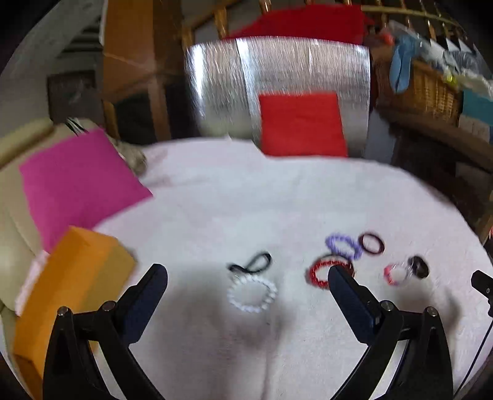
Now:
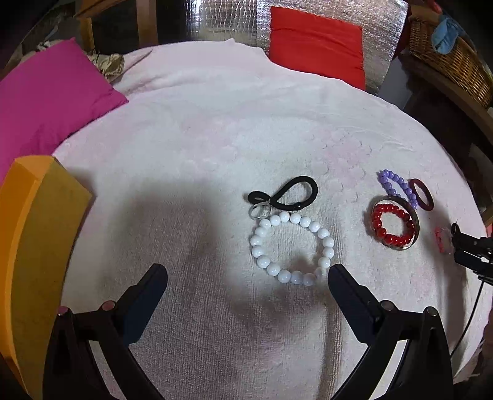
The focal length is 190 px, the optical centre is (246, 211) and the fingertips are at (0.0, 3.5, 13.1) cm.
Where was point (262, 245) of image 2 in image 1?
[233, 292]
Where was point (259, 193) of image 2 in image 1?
[235, 265]
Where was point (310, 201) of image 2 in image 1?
[266, 267]
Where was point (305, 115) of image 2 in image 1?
[276, 204]
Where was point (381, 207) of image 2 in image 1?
[321, 263]
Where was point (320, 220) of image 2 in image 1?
[271, 277]
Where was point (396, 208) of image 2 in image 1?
[335, 262]
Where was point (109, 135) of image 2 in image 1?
[142, 222]
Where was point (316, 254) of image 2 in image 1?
[265, 296]
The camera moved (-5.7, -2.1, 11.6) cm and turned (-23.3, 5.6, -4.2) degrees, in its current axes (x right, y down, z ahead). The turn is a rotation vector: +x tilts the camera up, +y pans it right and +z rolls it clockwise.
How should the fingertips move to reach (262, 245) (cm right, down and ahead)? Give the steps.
Same point in image 1: (233, 292)
Lens distortion: small
Corrected for the turn = (233, 292) rotated by (23.3, -5.6, 4.2) degrees = (213, 209)
Shift in x = 213 - 262 = -49 px
Pixels from centre = 213 - 246 = -33 px
Depth = (focal length * move right - pixels from centre * move ahead) / shift = (190 * (-5.7) - (-33) * 11.6) / (-49) = (-1083 - (-382.8)) / (-49) = -700.2 / (-49) = 14.3 cm
Right of the camera = (x - centre x) * depth / focal length = (262 - 246) * 14.3 / 190 = 1.2 cm
Down from the camera = (y - centre y) * depth / focal length = (245 - 211) * 14.3 / 190 = 2.6 cm
Offset = (right, down, depth) - fingertips = (1.2, 2.6, 14.3) - (0.0, 3.5, 13.1) = (1.2, -0.9, 1.2) cm
Between the fingers? maybe
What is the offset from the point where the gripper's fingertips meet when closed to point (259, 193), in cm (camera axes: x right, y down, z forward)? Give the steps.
Same point in image 1: (235, 265)
Lens distortion: small
Corrected for the turn = (235, 265) rotated by (23.3, -5.6, 4.2) degrees = (216, 185)
Shift in x = 216 - 259 = -43 px
Pixels from centre = 216 - 246 = -30 px
Depth = (focal length * move right - pixels from centre * move ahead) / shift = (190 * (-5.7) - (-30) * 11.6) / (-43) = (-1083 - (-348)) / (-43) = -735 / (-43) = 17.1 cm
Right of the camera = (x - centre x) * depth / focal length = (259 - 246) * 17.1 / 190 = 1.2 cm
Down from the camera = (y - centre y) * depth / focal length = (193 - 211) * 17.1 / 190 = -1.6 cm
Offset = (right, down, depth) - fingertips = (1.2, -1.6, 17.1) - (0.0, 3.5, 13.1) = (1.2, -5.1, 4.0) cm
Between the fingers? no
